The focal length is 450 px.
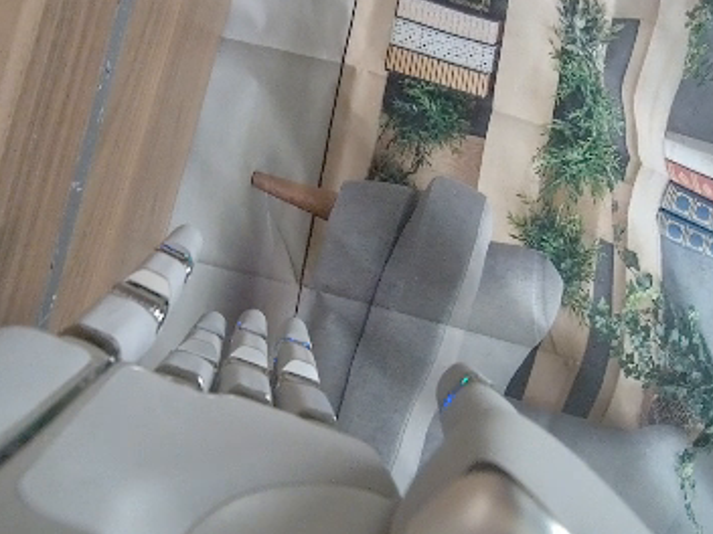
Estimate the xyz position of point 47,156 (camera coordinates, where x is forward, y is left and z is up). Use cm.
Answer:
(20.5, 14.5, 4.8)

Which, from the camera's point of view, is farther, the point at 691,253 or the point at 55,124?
the point at 691,253

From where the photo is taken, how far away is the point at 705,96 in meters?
0.617

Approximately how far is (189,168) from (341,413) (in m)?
0.323

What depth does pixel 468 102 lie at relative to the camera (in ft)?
1.740

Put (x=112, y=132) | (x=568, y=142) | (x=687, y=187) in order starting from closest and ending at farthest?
(x=112, y=132), (x=568, y=142), (x=687, y=187)

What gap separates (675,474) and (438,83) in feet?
1.755

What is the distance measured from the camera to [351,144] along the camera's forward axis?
0.514 m

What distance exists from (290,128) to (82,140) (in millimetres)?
303

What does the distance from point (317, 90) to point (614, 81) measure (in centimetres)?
38.2

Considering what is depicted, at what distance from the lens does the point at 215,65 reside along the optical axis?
1.645 feet

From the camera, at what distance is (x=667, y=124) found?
61.8 cm

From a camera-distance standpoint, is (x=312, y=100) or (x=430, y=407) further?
(x=430, y=407)

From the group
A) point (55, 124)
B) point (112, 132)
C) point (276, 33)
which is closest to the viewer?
point (55, 124)

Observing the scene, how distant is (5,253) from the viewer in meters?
0.191

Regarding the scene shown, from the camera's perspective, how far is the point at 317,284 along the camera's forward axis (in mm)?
540

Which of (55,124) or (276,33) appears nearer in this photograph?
(55,124)

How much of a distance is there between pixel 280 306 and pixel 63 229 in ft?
1.024

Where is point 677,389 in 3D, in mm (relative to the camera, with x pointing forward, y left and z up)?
(560, -383, -138)

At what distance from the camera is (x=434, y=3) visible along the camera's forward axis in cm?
53.6

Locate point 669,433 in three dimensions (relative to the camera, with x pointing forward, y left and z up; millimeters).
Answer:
(575, -386, -193)

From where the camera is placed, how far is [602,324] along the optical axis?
53.3 cm

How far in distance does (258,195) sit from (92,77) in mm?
294
